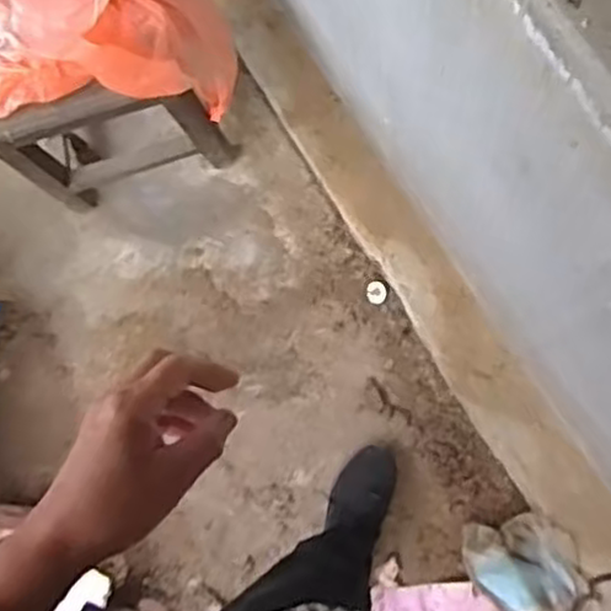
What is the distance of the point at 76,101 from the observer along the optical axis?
1.14 meters

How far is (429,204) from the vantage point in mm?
1214

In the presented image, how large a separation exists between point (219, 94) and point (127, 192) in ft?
1.02

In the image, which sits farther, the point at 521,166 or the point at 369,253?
the point at 369,253

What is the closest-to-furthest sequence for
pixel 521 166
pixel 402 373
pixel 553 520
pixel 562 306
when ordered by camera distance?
pixel 521 166, pixel 562 306, pixel 553 520, pixel 402 373

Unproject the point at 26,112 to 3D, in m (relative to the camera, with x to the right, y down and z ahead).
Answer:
(-0.391, -0.276, 1.154)

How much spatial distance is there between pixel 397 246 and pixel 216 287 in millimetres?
328

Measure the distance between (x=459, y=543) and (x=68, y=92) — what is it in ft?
2.96

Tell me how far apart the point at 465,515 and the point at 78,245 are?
31.81 inches

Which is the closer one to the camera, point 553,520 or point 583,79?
point 583,79

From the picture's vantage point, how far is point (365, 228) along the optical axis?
1.35 meters

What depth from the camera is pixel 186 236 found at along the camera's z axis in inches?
57.05

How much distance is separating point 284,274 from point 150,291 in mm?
240

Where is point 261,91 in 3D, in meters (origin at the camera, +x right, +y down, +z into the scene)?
(-0.080, -0.398, 1.463)

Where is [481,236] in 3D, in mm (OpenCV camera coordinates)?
(230, -91, 1021)

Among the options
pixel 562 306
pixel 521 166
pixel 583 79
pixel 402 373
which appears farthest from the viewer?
pixel 402 373

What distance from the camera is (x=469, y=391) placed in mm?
1288

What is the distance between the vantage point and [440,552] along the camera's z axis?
1300mm

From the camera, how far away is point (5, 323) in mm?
1434

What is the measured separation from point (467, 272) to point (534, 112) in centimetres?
62.3

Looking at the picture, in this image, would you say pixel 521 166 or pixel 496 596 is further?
pixel 496 596

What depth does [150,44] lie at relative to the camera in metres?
1.11

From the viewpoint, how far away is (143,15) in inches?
44.08
